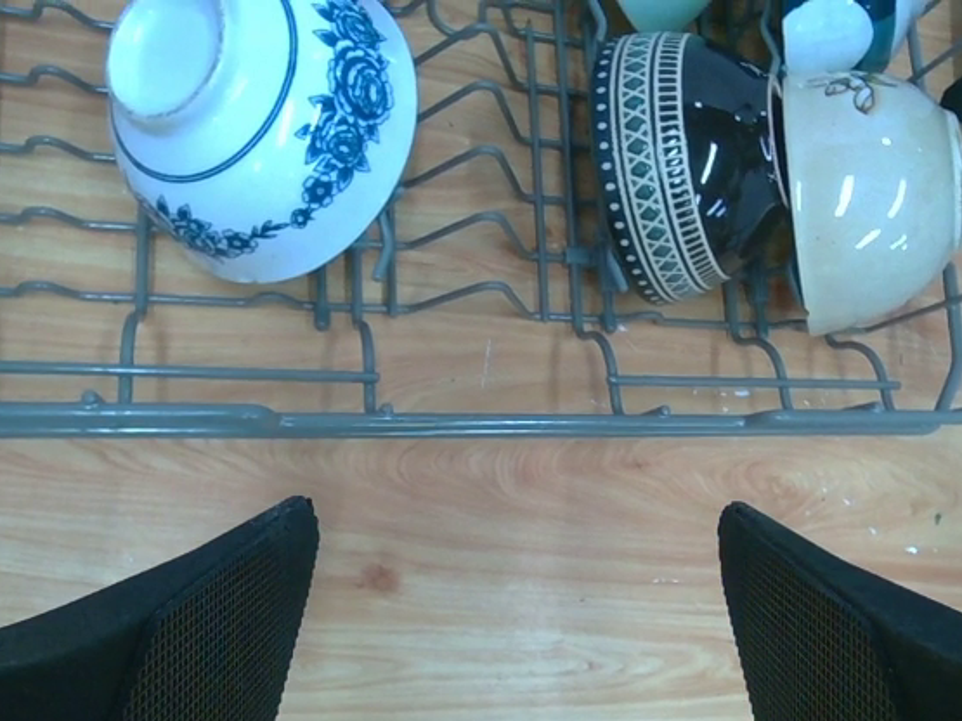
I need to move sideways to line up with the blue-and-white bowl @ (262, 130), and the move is 81 mm left.
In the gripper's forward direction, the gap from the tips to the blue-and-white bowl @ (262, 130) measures 134 mm.
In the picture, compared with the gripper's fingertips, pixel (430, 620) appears lower.
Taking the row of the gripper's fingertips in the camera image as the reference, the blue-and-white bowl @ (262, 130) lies above it.
